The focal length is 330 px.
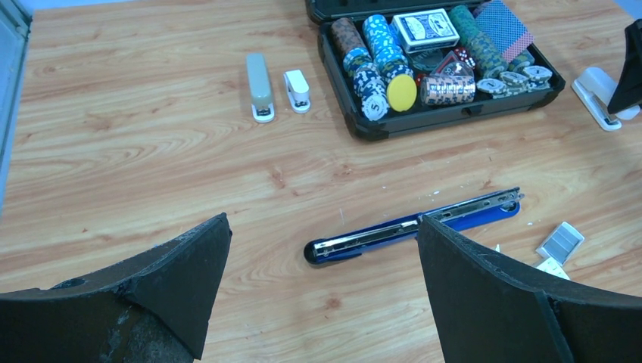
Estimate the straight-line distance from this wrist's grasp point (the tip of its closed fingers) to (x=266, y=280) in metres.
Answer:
0.24

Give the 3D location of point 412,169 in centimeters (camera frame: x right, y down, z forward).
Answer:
(11.6, -2.0, 44.6)

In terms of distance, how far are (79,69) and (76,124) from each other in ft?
0.36

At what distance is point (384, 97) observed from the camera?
1.460 feet

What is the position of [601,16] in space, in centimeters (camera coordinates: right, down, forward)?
(55.5, -34.0, 65.4)

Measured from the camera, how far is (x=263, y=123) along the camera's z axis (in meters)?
0.47

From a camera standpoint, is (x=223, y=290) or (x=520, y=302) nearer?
(x=520, y=302)

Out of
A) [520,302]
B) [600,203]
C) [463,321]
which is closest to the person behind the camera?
[520,302]

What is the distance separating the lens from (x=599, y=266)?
0.40 m

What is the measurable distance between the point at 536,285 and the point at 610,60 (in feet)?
2.42

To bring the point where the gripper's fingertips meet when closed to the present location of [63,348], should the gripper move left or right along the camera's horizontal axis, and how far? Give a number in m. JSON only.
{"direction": "left", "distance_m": 0.045}

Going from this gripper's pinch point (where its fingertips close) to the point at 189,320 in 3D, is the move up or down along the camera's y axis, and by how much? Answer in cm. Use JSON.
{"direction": "down", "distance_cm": 2.6}

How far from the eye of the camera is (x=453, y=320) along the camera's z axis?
108 mm

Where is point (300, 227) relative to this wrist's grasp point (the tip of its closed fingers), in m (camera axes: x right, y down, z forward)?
(-0.030, 0.034, 0.246)

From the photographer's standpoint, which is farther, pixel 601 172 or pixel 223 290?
pixel 601 172

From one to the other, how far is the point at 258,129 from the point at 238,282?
0.21 m

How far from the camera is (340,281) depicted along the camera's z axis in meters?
0.37

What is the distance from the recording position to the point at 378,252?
1.269ft

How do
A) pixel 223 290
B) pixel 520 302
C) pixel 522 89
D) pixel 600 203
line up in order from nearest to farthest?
pixel 520 302, pixel 223 290, pixel 600 203, pixel 522 89

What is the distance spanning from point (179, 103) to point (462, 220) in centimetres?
42.1

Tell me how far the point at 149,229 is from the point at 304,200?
0.609 ft

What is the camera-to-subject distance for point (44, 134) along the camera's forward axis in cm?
43.2

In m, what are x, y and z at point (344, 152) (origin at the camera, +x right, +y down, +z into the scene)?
(0.024, -0.044, 0.452)

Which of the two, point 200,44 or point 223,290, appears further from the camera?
point 200,44

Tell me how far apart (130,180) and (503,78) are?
53.9cm

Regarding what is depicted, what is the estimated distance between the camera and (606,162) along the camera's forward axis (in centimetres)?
47.7

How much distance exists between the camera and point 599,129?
19.95 inches
